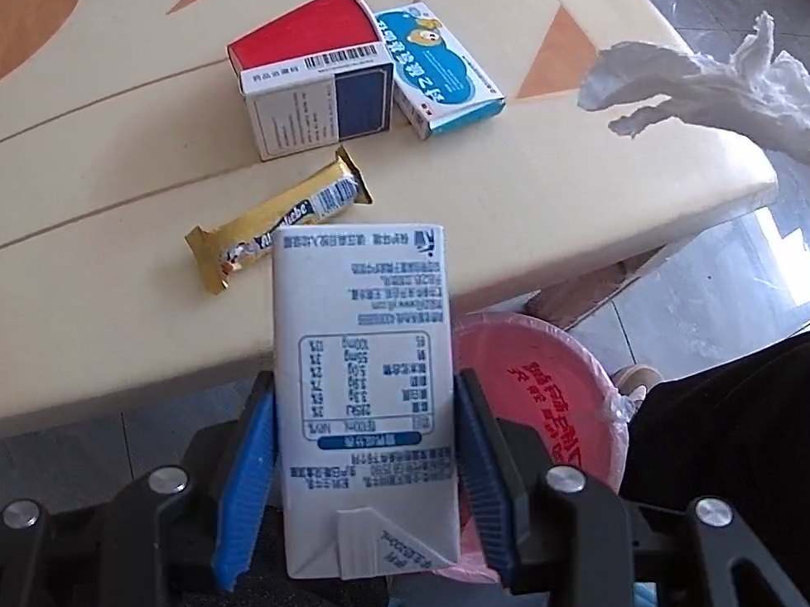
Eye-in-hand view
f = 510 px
Who is nearer to the camera, the red-and-white cardboard box at (317, 75) or the blue-and-white cartoon box at (441, 71)?
The nearer one is the red-and-white cardboard box.
Tell me the width of the white-and-blue rectangular drink carton in the real world.
Somewhere near 39 millimeters.
